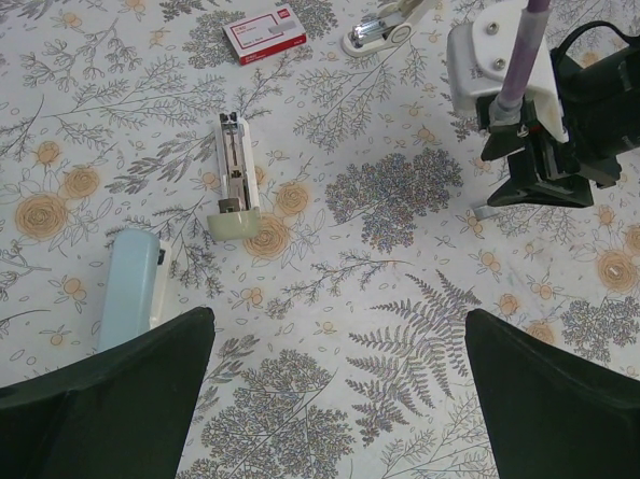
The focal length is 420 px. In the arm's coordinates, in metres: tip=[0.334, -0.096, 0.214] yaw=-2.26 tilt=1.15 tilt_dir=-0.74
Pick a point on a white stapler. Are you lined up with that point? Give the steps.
White stapler: at (389, 29)
Where the gripper would land, going straight down: (310, 351)
Offset right in the image ≈ 0.066 m
Offset up in the image ≈ 0.301 m
Image right, in the arm's axes = (cos(yaw), sin(yaw)) = (cos(-2.26), sin(-2.26)) = (-0.636, -0.772)
Image up, in the arm's axes = (-sin(yaw), cos(yaw)) = (0.772, -0.636)
Move = offset right * image right + offset up * image up = 0.066 * (-0.636, -0.772) + 0.301 * (0.772, -0.636) = (0.190, -0.242) m
Goal = tip + move = (0.334, -0.096) + (0.190, -0.242) = (0.524, -0.338) m
Length of the move = sqrt(0.190^2 + (-0.242)^2) = 0.308 m
Lined up (within 0.02 m)? 0.308 >= 0.02, so no
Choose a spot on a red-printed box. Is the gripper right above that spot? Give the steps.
Red-printed box: at (260, 37)
Where the gripper would land, going straight down: (310, 351)
Offset right in the image ≈ -0.056 m
Offset up in the image ≈ 0.283 m
Image right, in the arm's axes = (cos(yaw), sin(yaw)) = (cos(-2.26), sin(-2.26)) = (-0.636, -0.772)
Image up, in the arm's axes = (-sin(yaw), cos(yaw)) = (0.772, -0.636)
Move = offset right * image right + offset up * image up = -0.056 * (-0.636, -0.772) + 0.283 * (0.772, -0.636) = (0.254, -0.137) m
Goal = tip + move = (0.334, -0.096) + (0.254, -0.137) = (0.588, -0.233) m
Length of the move = sqrt(0.254^2 + (-0.137)^2) = 0.289 m
Lined up (within 0.02 m)? 0.289 >= 0.02, so no
